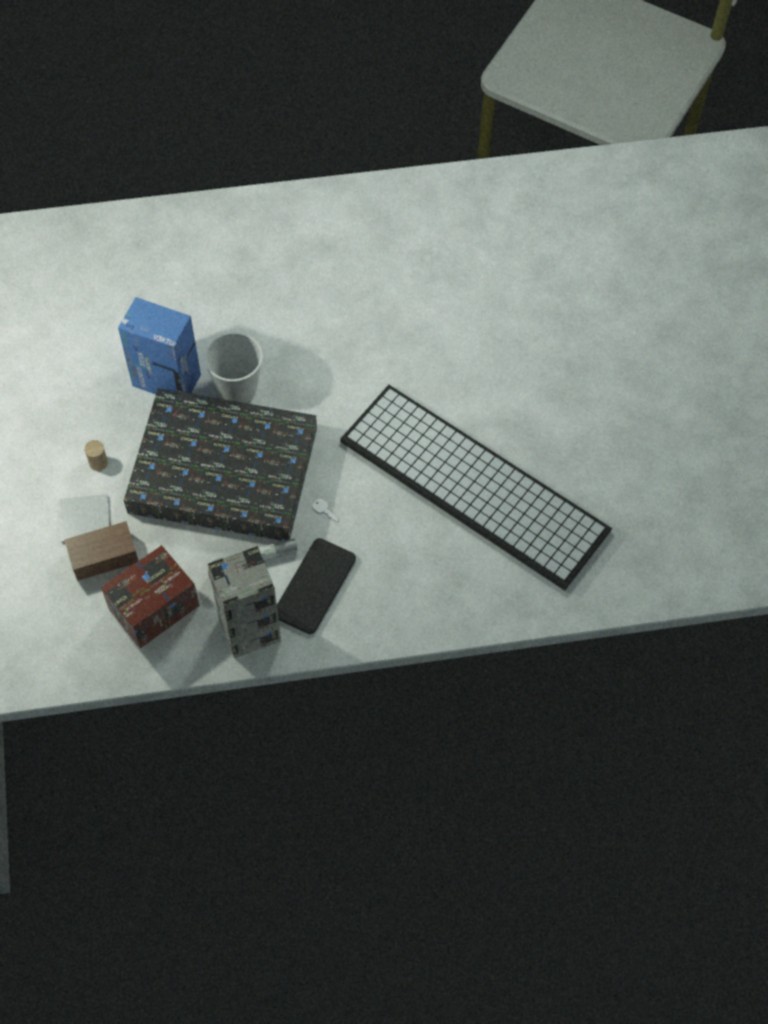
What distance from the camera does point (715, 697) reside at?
10.698 ft

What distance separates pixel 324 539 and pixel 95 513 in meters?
0.36

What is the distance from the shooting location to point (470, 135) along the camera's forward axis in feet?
13.00

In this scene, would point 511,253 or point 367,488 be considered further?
point 511,253

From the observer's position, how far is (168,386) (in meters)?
2.46

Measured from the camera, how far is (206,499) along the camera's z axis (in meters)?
2.37

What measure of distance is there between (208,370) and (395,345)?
32.8cm

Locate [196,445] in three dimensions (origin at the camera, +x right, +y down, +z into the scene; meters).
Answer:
(-0.293, -0.104, 2.413)

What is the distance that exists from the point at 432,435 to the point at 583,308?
1.203 ft

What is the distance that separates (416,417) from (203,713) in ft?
3.42

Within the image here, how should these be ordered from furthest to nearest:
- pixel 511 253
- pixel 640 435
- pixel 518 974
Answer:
pixel 518 974
pixel 511 253
pixel 640 435

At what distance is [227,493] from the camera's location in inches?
93.47

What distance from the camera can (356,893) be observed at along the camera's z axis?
3.06 meters

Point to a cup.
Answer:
(234, 365)

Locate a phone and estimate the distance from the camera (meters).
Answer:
(315, 585), 2.345 meters

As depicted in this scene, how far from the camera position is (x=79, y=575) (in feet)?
7.67

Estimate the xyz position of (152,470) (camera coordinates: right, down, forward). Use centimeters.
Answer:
(-35.9, -6.4, 239.1)

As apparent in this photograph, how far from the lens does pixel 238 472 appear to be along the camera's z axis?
7.846ft

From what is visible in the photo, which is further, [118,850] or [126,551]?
[118,850]
